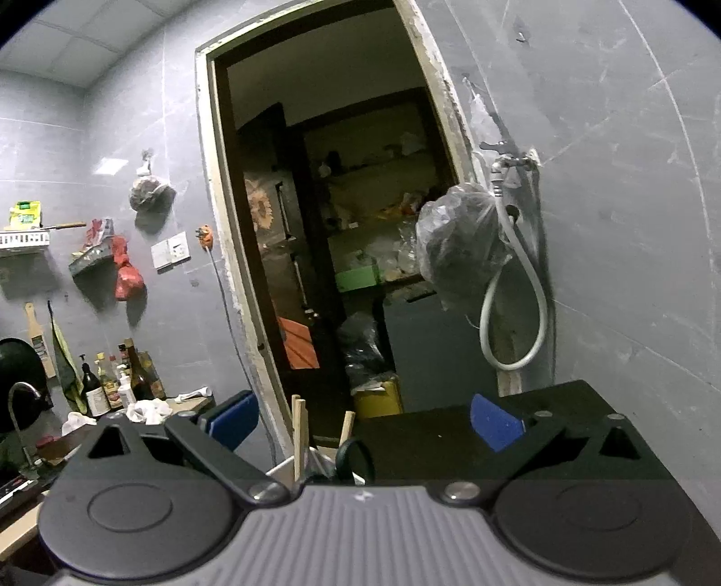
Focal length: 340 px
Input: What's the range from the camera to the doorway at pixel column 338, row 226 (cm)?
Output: Its depth is about 213.6 centimetres.
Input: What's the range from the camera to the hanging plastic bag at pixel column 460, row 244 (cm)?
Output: Its depth is about 65.0 centimetres.
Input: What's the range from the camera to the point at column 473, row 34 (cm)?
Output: Its depth is about 61.8 centimetres.
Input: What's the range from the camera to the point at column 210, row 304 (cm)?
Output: Its depth is about 98.4 centimetres.
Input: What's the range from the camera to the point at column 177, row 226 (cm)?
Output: Its depth is about 96.0 centimetres.
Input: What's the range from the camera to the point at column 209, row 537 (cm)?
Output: Its depth is about 3.9 centimetres.
